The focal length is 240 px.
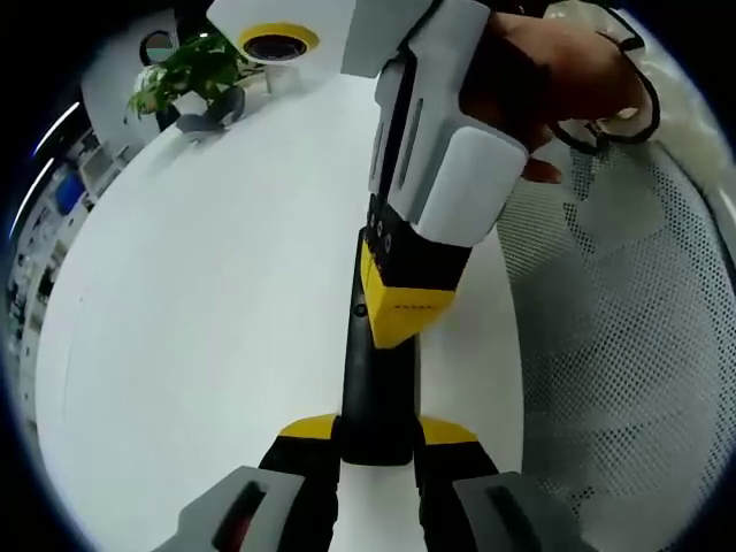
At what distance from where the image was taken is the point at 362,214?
196mm

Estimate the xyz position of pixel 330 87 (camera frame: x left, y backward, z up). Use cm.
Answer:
(12.0, -42.5, 50.1)

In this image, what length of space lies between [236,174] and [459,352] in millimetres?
313

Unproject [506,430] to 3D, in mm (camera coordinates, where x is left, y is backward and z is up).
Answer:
(-77, -117, -83)

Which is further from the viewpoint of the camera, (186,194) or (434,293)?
(186,194)

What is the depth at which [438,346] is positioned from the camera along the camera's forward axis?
14.4 centimetres

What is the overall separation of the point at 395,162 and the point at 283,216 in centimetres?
14.7

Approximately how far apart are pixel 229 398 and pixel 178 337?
0.242ft

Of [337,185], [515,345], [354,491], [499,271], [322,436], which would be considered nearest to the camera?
[322,436]

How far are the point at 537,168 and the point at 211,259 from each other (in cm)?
25.0

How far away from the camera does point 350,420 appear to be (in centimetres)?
11.6

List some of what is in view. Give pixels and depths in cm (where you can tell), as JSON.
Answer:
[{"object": "pot", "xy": [198, 121]}, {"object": "remote", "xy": [376, 380], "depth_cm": 12.4}, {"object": "white mesh chair", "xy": [621, 334]}, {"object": "white table", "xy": [207, 345], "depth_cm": 14.3}, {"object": "green plant", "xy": [190, 69]}]

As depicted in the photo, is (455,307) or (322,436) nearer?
(322,436)

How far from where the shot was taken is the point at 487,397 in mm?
128

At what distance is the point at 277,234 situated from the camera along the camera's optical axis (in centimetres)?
18.8

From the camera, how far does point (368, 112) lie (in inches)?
12.46

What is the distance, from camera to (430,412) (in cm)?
12.6

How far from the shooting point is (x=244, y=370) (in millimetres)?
136
